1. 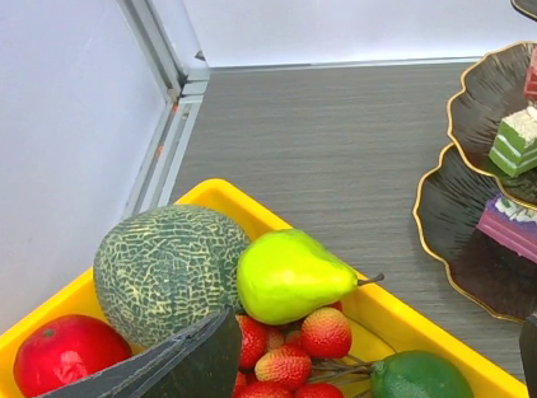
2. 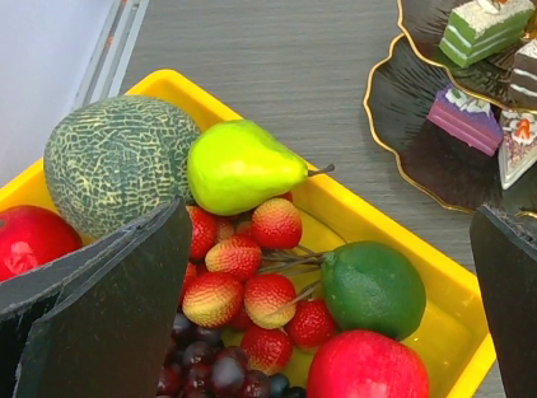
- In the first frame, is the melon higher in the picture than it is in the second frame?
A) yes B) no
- B) no
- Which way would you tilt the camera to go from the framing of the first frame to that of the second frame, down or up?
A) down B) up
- A) down
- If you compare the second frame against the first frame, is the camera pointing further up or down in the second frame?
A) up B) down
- B) down
